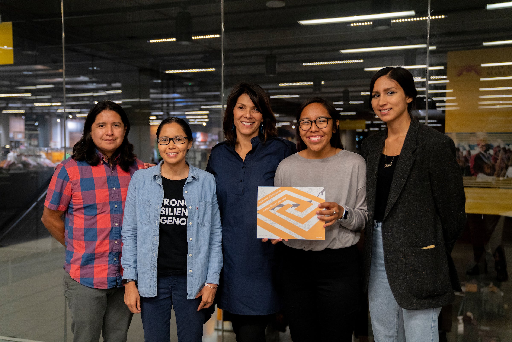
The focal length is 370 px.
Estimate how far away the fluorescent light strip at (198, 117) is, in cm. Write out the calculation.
Opposite edges: (185, 116), (207, 116)
Real span ≈ 19.6 cm
Span in the image = 207 - 185 = 22 px
Distance = focal length × real span / span in the image = 370 × 19.6 / 22 = 329.6 cm
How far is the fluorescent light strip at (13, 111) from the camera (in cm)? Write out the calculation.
Opposite edges: (1, 111), (25, 111)
Real span ≈ 24.3 cm
Span in the image = 25 - 1 = 24 px
Distance = focal length × real span / span in the image = 370 × 24.3 / 24 = 374.6 cm
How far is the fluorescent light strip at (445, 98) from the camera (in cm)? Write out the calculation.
Opposite edges: (432, 99), (456, 98)
Real span ≈ 18.7 cm
Span in the image = √((456 - 432)² + (99 - 98)²) = 24 px
Distance = focal length × real span / span in the image = 370 × 18.7 / 24 = 288.3 cm
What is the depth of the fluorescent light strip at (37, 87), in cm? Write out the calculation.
Opposite edges: (16, 88), (54, 85)
Real span ≈ 38.6 cm
Span in the image = √((54 - 16)² + (88 - 85)²) = 38 px
Distance = focal length × real span / span in the image = 370 × 38.6 / 38 = 375.8 cm
